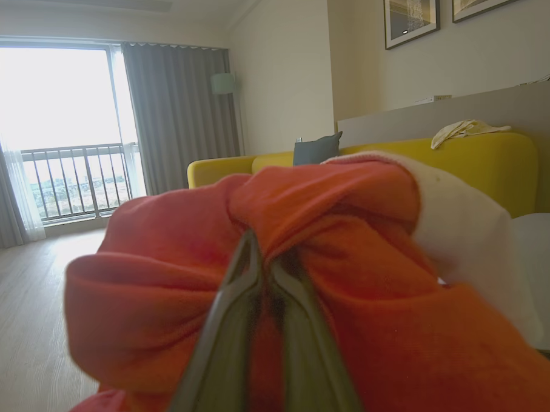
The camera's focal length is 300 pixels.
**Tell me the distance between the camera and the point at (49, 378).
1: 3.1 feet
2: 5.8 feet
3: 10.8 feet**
1

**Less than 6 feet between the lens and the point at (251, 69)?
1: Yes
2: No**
2

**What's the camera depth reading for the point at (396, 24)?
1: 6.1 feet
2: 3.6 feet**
1

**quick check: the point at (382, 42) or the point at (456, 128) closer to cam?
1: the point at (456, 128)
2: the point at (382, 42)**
1

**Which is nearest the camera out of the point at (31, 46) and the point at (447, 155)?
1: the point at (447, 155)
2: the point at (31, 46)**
1

